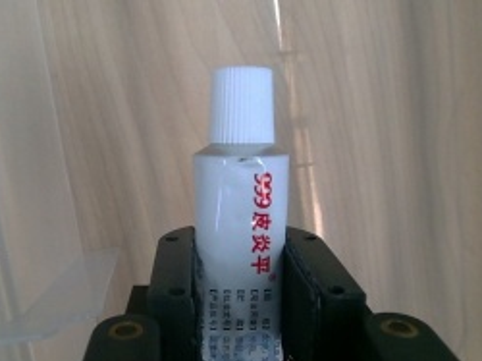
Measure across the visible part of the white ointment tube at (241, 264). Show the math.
True size ≈ 1.8 cm
Endpoints: (200, 264), (281, 265)
Apparent size = √((281 - 200)² + (265 - 264)²) = 81 px
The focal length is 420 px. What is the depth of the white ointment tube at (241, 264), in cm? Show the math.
Depth = focal length × true size / apparent size = 420 × 1.8 / 81 = 9.3 cm
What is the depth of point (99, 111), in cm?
17.0
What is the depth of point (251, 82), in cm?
9.1
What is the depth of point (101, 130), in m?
0.171
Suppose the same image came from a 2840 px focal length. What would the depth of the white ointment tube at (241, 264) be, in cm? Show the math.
Depth = focal length × true size / apparent size = 2840 × 1.8 / 81 = 63.1 cm
